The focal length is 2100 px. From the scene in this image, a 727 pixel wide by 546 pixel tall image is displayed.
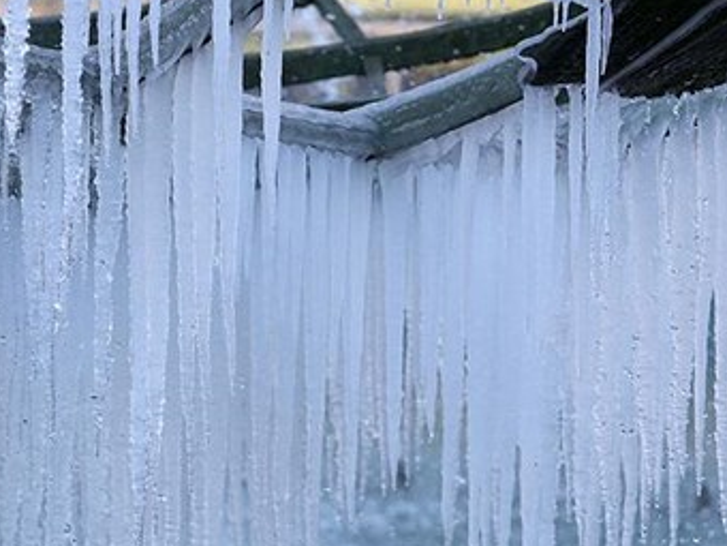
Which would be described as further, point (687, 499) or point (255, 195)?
point (687, 499)

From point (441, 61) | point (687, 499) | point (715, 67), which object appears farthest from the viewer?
point (687, 499)

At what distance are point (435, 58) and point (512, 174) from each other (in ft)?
14.2

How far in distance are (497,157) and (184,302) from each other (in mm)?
1107

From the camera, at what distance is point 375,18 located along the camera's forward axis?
19471mm

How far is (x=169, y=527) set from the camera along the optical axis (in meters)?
5.61

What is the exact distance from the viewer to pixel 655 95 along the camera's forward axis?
16.5ft

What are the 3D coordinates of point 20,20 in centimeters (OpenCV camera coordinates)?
(-62, -45, 380)

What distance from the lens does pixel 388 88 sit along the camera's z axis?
1145cm

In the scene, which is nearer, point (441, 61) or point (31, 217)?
point (31, 217)

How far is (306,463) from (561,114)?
50.7 inches

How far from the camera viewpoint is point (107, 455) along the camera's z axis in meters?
5.56

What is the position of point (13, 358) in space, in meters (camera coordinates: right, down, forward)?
(-0.99, 0.24, 5.96)

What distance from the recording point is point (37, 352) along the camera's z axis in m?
5.45

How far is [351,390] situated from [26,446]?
96 cm

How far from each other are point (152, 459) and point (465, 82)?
1.22m

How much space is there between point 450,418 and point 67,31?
2489 millimetres

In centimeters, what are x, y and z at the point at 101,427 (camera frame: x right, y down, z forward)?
(-69, 41, 556)

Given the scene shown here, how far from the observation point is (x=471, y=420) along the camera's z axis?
5998 mm

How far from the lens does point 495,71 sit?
5097mm

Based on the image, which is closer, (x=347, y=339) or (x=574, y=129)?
(x=574, y=129)

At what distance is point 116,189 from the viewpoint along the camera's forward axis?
16.0 ft

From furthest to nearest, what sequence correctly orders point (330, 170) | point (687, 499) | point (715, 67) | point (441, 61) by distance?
point (687, 499) > point (441, 61) > point (330, 170) > point (715, 67)
